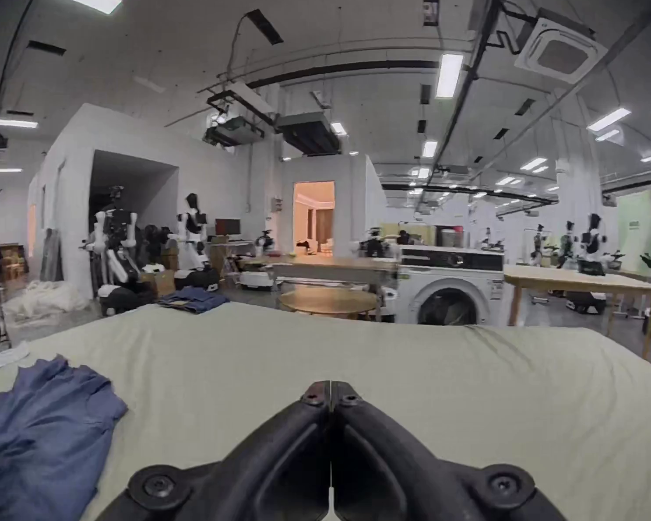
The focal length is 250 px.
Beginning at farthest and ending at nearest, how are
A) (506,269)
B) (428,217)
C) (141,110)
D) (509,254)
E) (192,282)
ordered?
(428,217), (509,254), (141,110), (192,282), (506,269)

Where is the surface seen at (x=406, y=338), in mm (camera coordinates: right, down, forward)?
(260, 248, 741)

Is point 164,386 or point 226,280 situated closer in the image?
point 164,386

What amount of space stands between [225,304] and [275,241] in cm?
564.6

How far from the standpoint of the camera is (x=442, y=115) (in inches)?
266.71

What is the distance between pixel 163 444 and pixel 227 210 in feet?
20.00

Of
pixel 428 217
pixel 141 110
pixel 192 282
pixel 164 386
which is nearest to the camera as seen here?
pixel 164 386

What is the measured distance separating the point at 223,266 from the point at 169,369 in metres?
4.24

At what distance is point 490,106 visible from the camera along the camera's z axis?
552.5 cm

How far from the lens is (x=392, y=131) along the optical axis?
7795 millimetres

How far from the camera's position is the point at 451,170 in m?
7.42

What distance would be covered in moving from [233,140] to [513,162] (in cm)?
877.7

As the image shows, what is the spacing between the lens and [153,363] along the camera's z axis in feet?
1.57

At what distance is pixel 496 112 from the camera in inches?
227.23

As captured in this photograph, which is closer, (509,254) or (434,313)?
(434,313)

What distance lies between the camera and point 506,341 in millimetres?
637

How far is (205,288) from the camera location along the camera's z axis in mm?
3403

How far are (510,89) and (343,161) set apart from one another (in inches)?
206.32

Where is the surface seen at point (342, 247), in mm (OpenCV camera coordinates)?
(426, -333, 6375)

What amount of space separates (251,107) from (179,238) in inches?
121.94

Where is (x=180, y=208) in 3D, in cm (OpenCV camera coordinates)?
(-290.5, -107.8, 439.9)

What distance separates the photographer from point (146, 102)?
4.12m
